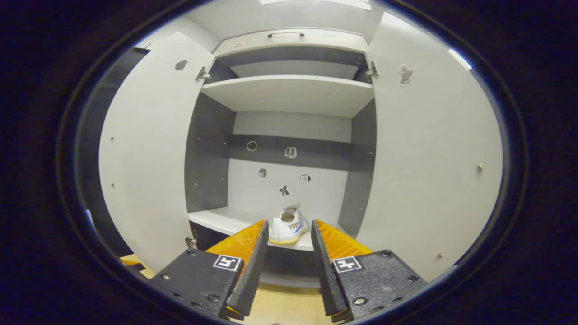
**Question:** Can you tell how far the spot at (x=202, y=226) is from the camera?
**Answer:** ~0.395 m.

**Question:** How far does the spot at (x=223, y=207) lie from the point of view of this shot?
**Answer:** ~0.561 m.

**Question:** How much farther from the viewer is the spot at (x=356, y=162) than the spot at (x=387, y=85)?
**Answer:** ~0.237 m.

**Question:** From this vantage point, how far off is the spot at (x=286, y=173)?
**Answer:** ~0.557 m.

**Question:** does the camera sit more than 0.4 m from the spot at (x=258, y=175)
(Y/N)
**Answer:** Y.

